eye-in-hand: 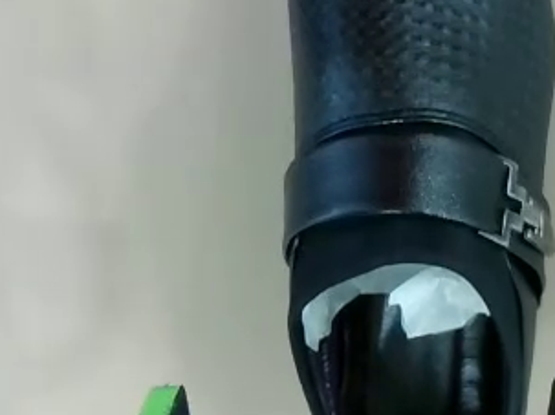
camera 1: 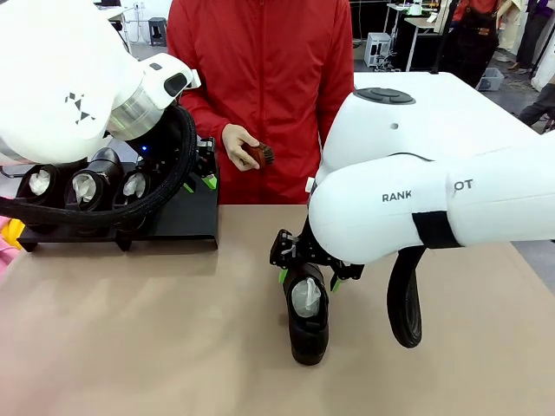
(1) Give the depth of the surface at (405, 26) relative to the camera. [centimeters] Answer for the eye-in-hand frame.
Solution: 17.4 cm
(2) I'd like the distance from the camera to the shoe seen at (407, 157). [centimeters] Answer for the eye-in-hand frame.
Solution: 16.4 cm
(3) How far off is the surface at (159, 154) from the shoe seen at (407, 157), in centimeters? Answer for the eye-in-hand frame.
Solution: 14.2 cm
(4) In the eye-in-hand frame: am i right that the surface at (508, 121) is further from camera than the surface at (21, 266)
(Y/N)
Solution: N
